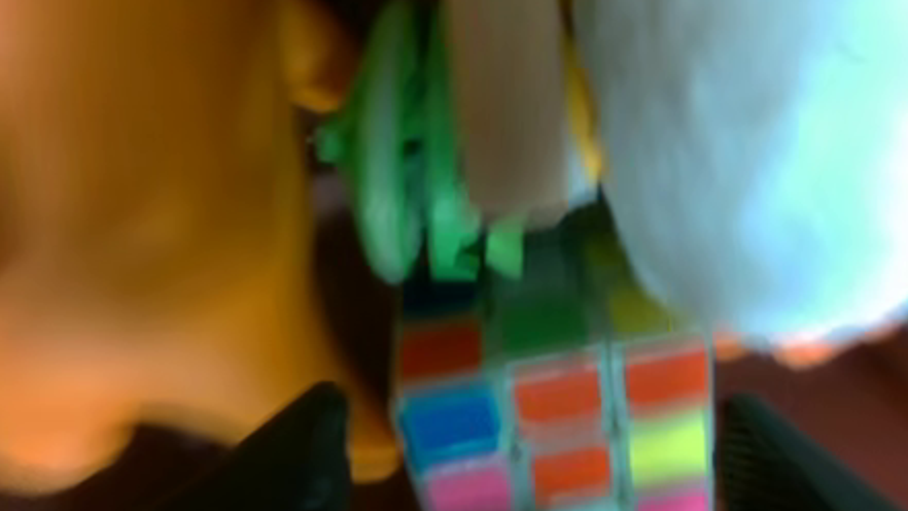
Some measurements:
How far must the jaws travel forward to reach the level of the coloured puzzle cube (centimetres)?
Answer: 1.4
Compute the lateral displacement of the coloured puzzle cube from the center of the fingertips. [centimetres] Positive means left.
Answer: -0.4
